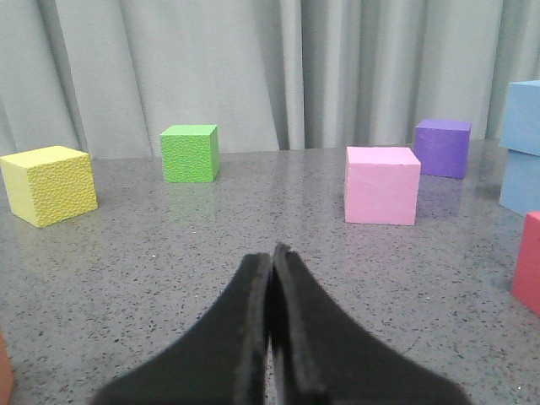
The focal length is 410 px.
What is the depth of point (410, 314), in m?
0.262
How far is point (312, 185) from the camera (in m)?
0.495
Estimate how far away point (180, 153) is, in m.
0.500
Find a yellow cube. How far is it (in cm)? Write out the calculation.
Location: (47, 185)
Edge pixels: (7, 194), (93, 177)
Size in the image = √((93 - 7)² + (194 - 177)²) = 88 px
Real size ≈ 8.5 cm
Depth = focal length · real size / size in the image = 410 · 8.5 / 88 = 39.6 cm
